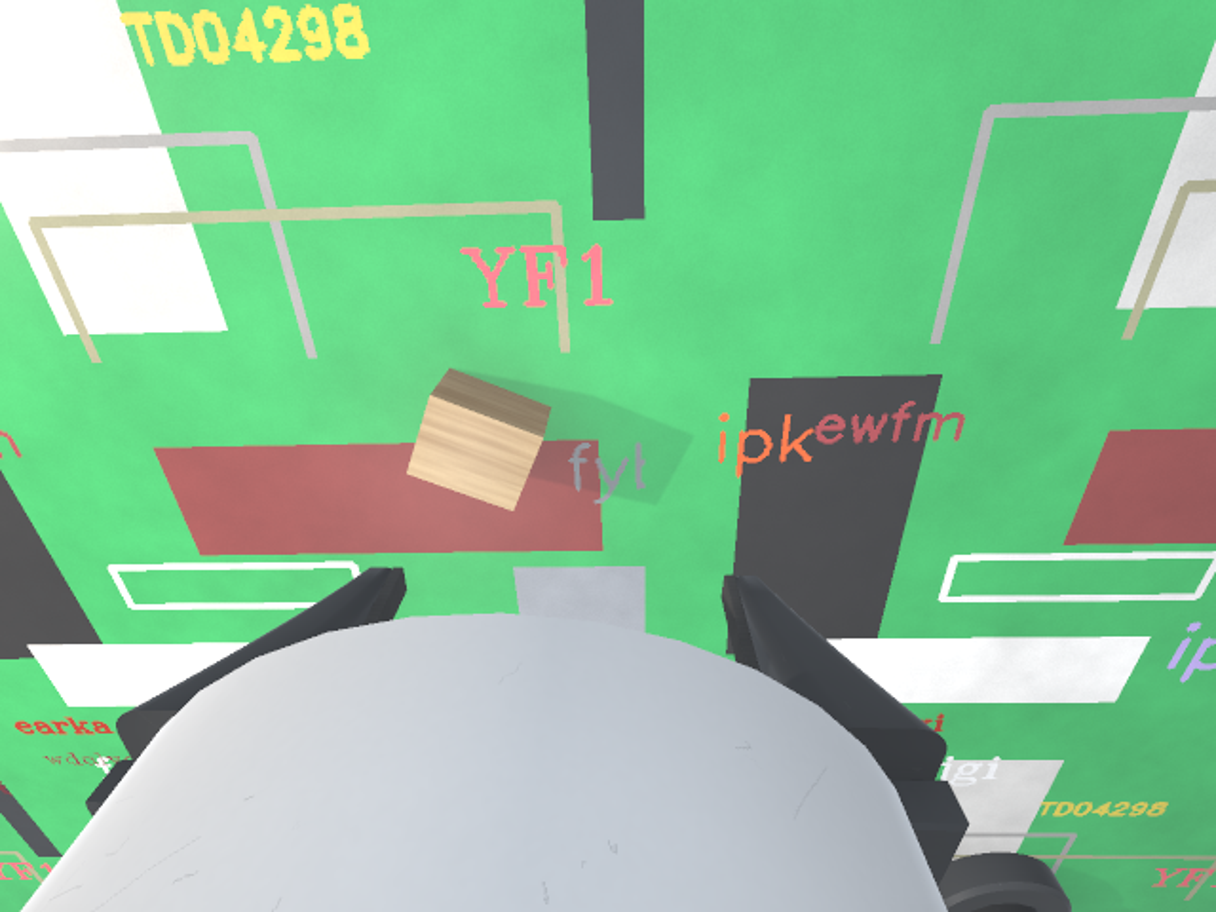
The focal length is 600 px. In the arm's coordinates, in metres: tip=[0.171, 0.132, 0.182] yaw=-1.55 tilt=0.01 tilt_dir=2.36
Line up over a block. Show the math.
Block: pixel (477, 439)
Where the gripper would land: (592, 359)
Offset right in the image ~ -0.040 m
Offset up in the image ~ -0.022 m
Image right, in the arm's axes = (cos(yaw), sin(yaw)) = (cos(-1.55), sin(-1.55)) = (0.021, -1.000)
Image up, in the arm's axes = (-sin(yaw), cos(yaw)) = (1.000, 0.021)
Move = offset right * image right + offset up * image up = -0.040 * (0.021, -1.000) + (-0.022) * (1.000, 0.021) = (-0.023, 0.040) m
New position = tip + move = (0.171, 0.132) + (-0.023, 0.040) = (0.148, 0.172) m
Distance to move = sqrt((-0.023)**2 + 0.040**2) = 0.046 m
Lined up to begin with (within 0.02 m)? 0.046 >= 0.02, so no
